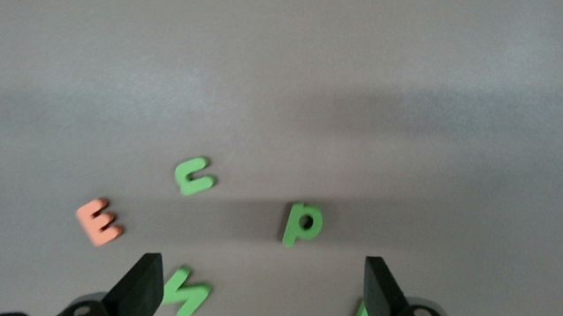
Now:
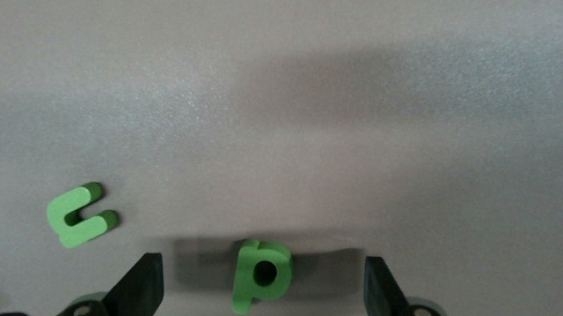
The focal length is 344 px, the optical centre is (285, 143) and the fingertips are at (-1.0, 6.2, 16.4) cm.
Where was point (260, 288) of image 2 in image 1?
[302, 231]
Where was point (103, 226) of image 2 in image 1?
[209, 183]
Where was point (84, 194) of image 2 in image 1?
[200, 163]
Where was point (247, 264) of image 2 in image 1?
[295, 216]
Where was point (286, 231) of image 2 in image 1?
[321, 198]
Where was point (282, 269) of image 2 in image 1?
[317, 221]
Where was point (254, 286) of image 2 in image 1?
[299, 230]
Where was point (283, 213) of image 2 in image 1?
[320, 187]
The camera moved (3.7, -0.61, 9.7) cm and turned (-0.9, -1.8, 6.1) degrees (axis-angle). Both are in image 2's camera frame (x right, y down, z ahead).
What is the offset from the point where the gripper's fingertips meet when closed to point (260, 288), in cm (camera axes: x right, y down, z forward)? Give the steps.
Same point in image 1: (302, 231)
Lens distortion: small
With the camera's turn undone = (302, 231) rotated by (0.9, 1.8, -6.1) degrees = (322, 223)
Parallax in y = 223 - 288 = -65 px
Pixels from centre = 223 - 143 = 80 px
Depth = (focal length * move down - pixels from centre * move ahead) / parallax = (344 * (-0.61) - 80 * 9.7) / (-65) = (-209.84 - 776) / (-65) = -985.84 / (-65) = 15.2 cm
Right of the camera = (x - centre x) * depth / focal length = (260 - 285) * 15.2 / 344 = -1.1 cm
Down from the camera = (y - centre y) * depth / focal length = (288 - 143) * 15.2 / 344 = 6.4 cm
Offset = (right, down, depth) - fingertips = (-1.1, 6.4, 15.2) - (-1.0, 6.2, 16.4) = (-0.1, 0.2, -1.2) cm
If I closed now, would that point be between the fingertips? yes
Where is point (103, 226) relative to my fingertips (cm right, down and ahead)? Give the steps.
Same point in image 1: (209, 183)
Lens distortion: small
With the camera's turn undone = (209, 183) rotated by (0.9, 1.8, -6.1) degrees = (225, 185)
Parallax in x = 225 - 103 = 122 px
Pixels from centre = 225 - 285 = -60 px
Depth = (focal length * move right - pixels from centre * move ahead) / parallax = (344 * 3.7 - (-60) * 9.7) / 122 = (1272.8 - (-582)) / 122 = 1854.8 / 122 = 15.2 cm
Right of the camera = (x - centre x) * depth / focal length = (103 - 285) * 15.2 / 344 = -8.0 cm
Down from the camera = (y - centre y) * depth / focal length = (226 - 143) * 15.2 / 344 = 3.7 cm
Offset = (right, down, depth) - fingertips = (-8.0, 3.7, 15.2) - (-1.0, 6.2, 16.4) = (-7.0, -2.5, -1.2) cm
If I closed now, would that point be between the fingertips? no
